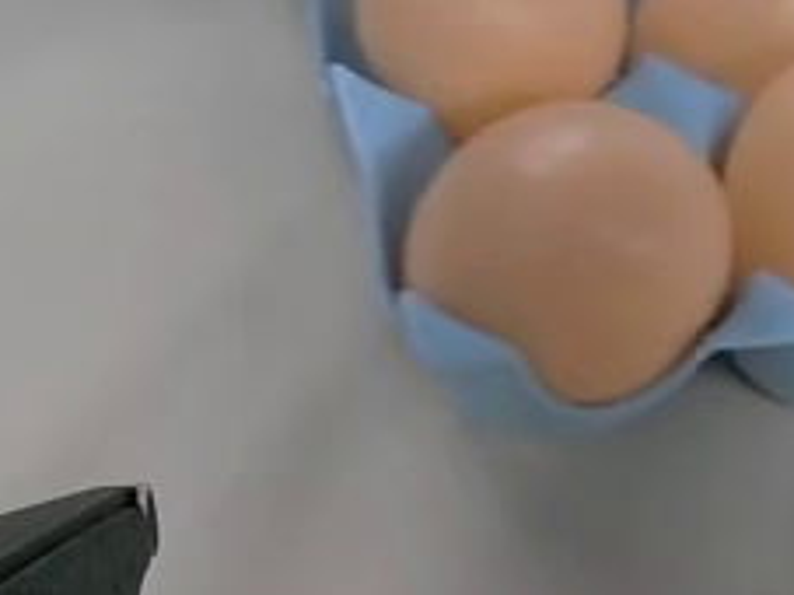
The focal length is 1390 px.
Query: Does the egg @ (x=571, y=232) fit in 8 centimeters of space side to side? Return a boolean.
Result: true
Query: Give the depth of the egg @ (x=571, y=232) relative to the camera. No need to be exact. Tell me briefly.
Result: The camera is 16 centimeters from the egg @ (x=571, y=232).
